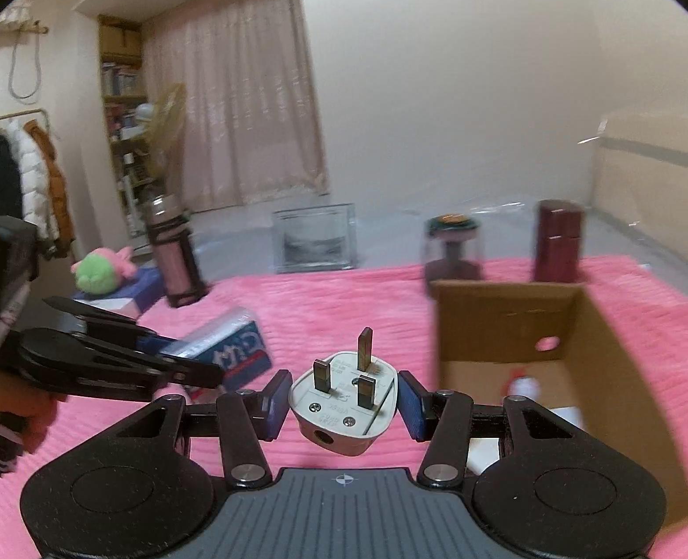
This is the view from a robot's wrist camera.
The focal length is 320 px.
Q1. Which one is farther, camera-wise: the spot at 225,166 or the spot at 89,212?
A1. the spot at 225,166

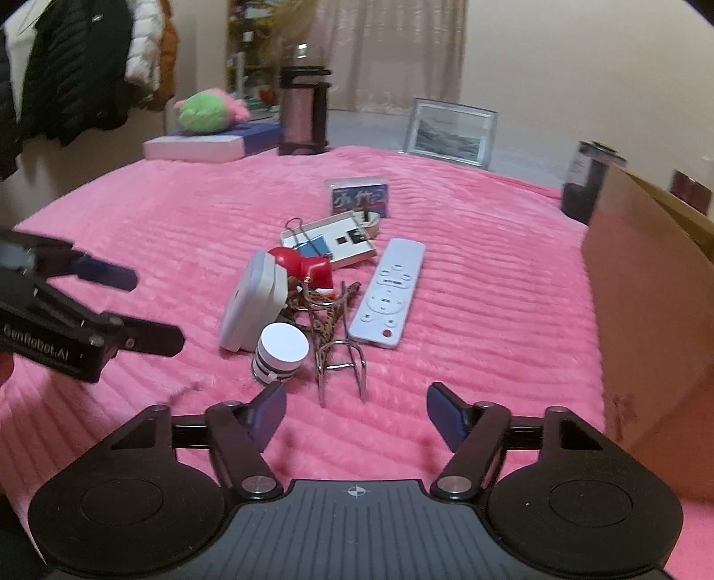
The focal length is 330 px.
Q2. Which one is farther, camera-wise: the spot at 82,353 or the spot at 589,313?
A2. the spot at 589,313

